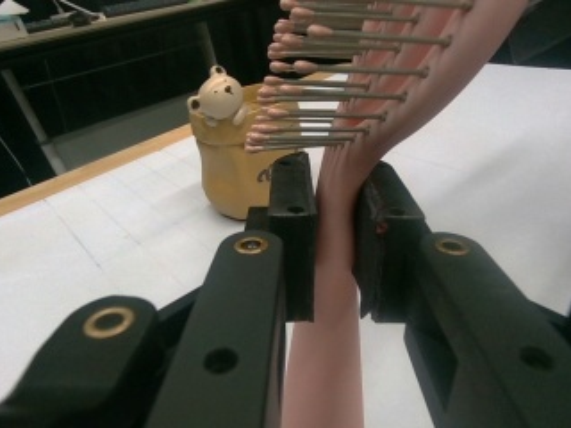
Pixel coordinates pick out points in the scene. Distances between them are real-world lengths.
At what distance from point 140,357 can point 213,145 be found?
0.714 ft

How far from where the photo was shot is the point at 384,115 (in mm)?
90

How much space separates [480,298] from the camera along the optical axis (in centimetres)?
6.2

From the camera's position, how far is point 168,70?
1.71m

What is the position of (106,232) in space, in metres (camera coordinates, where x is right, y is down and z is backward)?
(-0.139, 0.015, -0.309)

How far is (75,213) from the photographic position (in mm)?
345

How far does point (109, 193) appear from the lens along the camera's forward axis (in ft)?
1.20

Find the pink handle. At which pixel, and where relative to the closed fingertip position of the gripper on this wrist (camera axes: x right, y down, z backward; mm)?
[334, 268], offset (1, 19, 7)

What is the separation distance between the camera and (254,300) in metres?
0.07

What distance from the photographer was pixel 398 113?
88 millimetres

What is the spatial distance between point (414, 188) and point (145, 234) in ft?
0.68

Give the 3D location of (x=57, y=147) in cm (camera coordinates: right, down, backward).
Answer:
(-86.0, -25.4, -151.7)

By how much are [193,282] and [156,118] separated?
5.368 feet

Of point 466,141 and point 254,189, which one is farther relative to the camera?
point 466,141

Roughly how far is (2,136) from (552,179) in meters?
1.64

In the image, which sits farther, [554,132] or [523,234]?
[554,132]

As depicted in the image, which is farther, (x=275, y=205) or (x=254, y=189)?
(x=254, y=189)

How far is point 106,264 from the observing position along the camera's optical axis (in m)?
0.27
